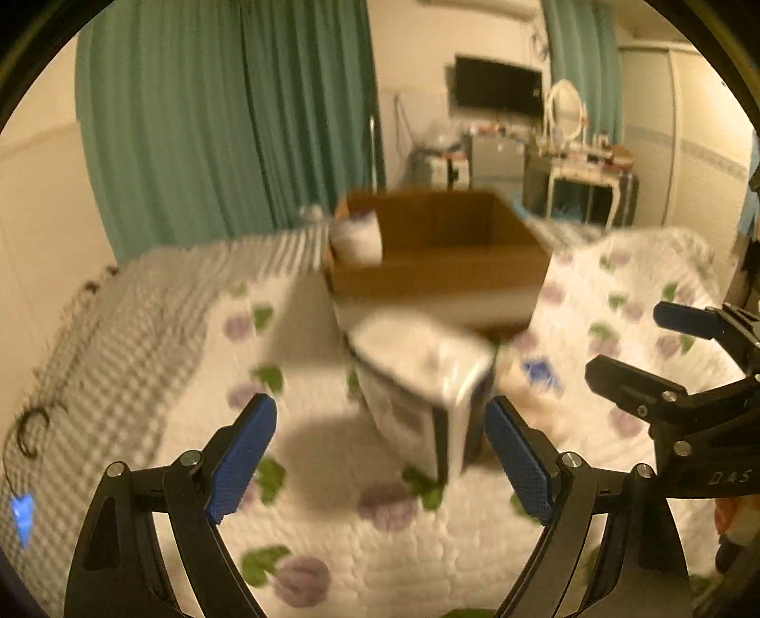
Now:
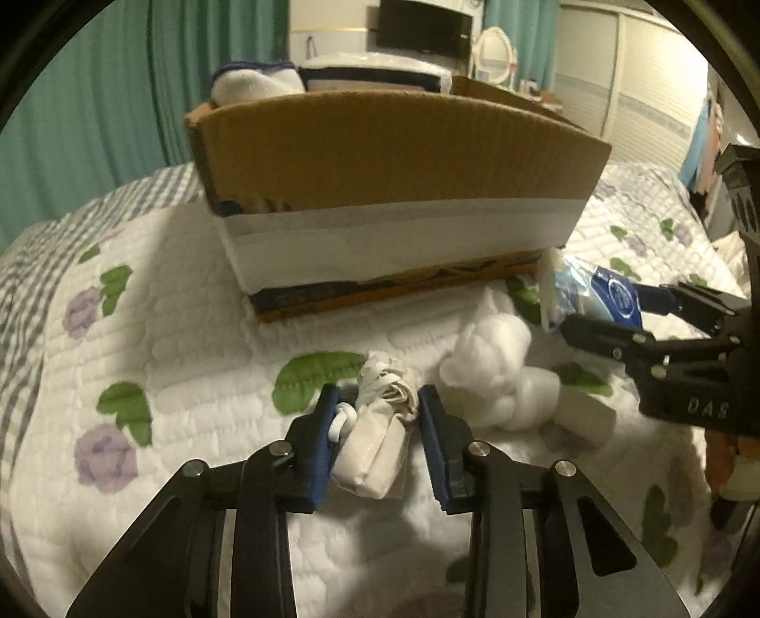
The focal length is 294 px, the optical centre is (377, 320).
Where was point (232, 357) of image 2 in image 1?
[330, 361]
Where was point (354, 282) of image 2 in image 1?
hidden
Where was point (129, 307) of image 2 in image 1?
[275, 332]
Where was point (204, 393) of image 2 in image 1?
[314, 375]
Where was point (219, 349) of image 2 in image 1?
[324, 357]
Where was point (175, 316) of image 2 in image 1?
[302, 338]
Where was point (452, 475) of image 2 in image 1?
on the gripper
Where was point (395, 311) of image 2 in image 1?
hidden
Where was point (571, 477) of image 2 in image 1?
on the gripper
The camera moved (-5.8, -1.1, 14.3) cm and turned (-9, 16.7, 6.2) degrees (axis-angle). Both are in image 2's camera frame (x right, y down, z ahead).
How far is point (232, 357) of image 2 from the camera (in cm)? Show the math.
Same point in image 1: (330, 361)
Lens distortion: too large to triangulate
Depth by eye ~ 12.5 cm
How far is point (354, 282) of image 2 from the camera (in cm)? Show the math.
Same point in image 1: hidden, so can't triangulate
Depth by eye ~ 13.3 cm
